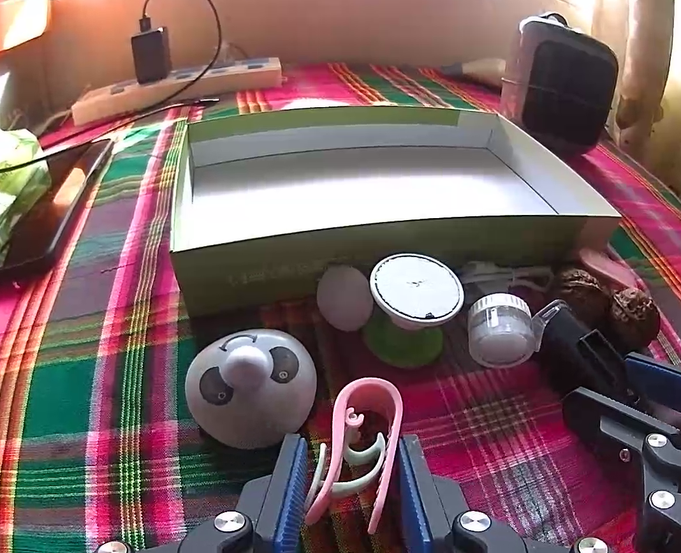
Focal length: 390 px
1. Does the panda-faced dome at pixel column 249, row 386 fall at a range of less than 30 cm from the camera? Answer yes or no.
yes
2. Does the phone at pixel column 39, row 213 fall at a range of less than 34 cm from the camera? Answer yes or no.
yes
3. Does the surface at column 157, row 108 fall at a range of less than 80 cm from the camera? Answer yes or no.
yes
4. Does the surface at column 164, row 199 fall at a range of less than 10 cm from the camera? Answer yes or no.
no
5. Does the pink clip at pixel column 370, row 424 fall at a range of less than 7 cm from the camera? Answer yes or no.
no
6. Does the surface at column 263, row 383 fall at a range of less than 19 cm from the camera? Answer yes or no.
yes
